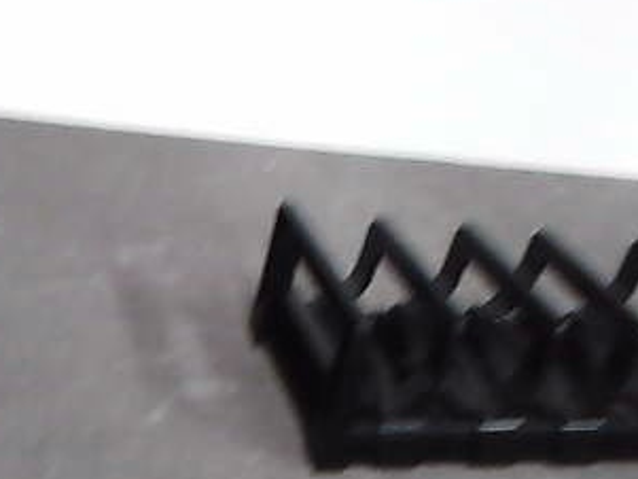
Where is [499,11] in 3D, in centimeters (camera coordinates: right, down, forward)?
(14.7, -18.5, 83.0)

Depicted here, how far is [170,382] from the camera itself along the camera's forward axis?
0.458 m

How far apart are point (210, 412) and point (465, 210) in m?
0.377

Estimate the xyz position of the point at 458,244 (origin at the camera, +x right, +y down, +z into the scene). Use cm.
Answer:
(7.5, 0.3, 52.7)

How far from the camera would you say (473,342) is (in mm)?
520

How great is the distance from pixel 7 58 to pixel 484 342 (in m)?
0.417

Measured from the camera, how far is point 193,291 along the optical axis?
1.796 ft

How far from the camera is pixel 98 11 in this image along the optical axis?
2.368 feet

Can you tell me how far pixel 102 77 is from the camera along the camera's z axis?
29.28 inches

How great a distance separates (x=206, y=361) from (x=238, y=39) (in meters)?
0.356

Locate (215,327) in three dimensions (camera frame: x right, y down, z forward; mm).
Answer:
(-56, 48, 517)

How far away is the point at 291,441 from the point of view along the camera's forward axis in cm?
43.9

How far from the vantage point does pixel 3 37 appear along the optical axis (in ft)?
2.318

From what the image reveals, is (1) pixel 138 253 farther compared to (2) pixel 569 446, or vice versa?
(1) pixel 138 253

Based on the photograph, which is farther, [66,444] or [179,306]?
[179,306]

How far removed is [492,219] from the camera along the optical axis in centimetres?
76.2

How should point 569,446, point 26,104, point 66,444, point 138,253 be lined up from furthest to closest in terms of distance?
point 26,104 > point 138,253 > point 569,446 > point 66,444

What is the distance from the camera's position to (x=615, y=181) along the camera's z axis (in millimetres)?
927

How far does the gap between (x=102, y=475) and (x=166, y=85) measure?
0.437m

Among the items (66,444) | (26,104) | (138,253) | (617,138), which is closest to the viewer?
(66,444)

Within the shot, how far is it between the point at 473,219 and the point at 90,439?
0.422 metres

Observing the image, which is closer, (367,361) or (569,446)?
(367,361)

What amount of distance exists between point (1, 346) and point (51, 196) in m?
0.184
